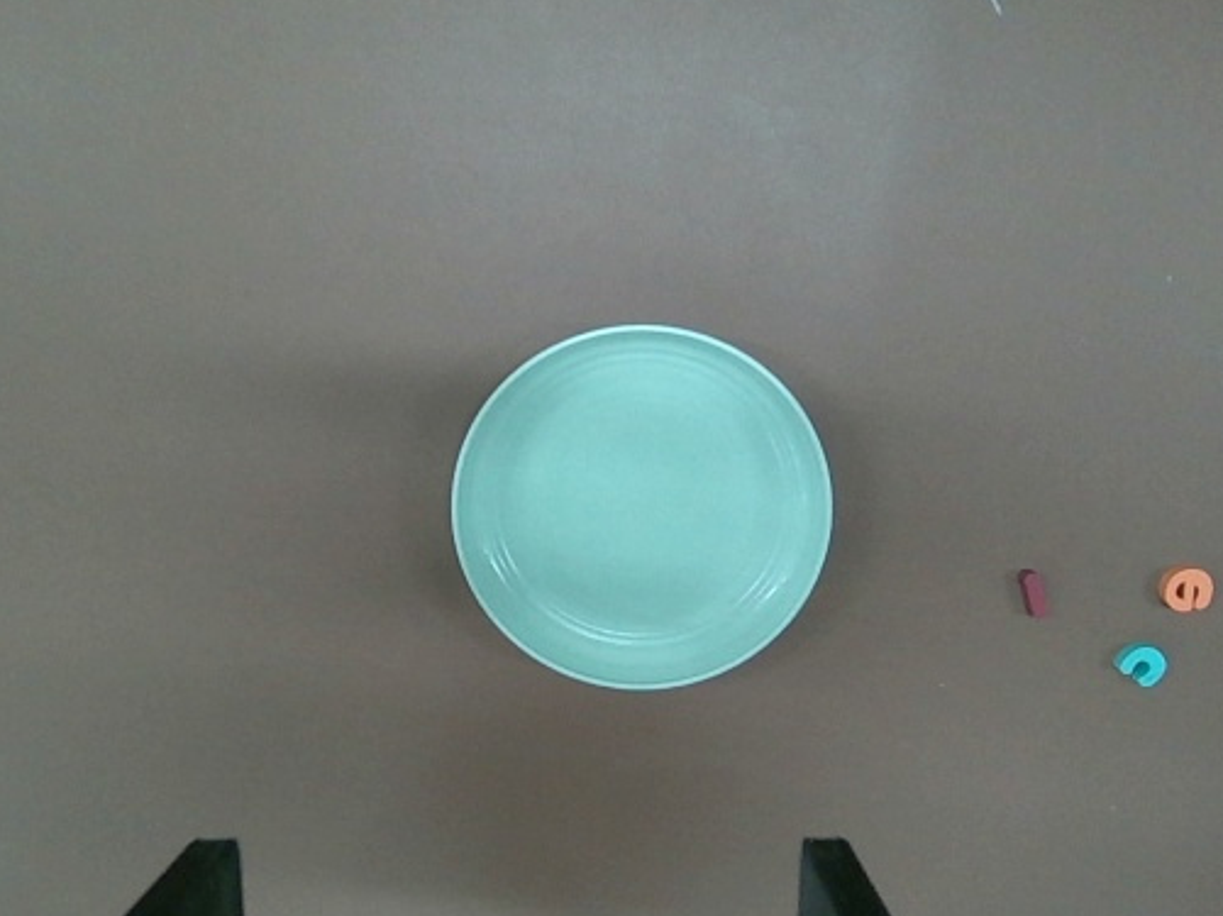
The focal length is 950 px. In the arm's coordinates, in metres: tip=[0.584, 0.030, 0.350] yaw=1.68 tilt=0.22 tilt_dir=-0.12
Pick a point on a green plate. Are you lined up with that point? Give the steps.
Green plate: pixel (643, 484)
Where the gripper would land: (596, 419)
Offset right in the image ≈ 0.025 m
Offset up in the image ≈ -0.036 m
Image right, in the arm's axes = (cos(yaw), sin(yaw)) = (cos(1.68), sin(1.68)) = (-0.109, 0.994)
Image up, in the arm's axes = (-sin(yaw), cos(yaw)) = (-0.994, -0.109)
Move = offset right × image right + offset up × image up = 0.025 × (-0.109, 0.994) + (-0.036) × (-0.994, -0.109) = (0.033, 0.029) m
Goal = tip + move = (0.584, 0.030) + (0.033, 0.029) = (0.617, 0.059) m
Distance to move = √(0.033² + 0.029²) = 0.044 m
Lined up (within 0.02 m)? 0.044 ≥ 0.02, so no
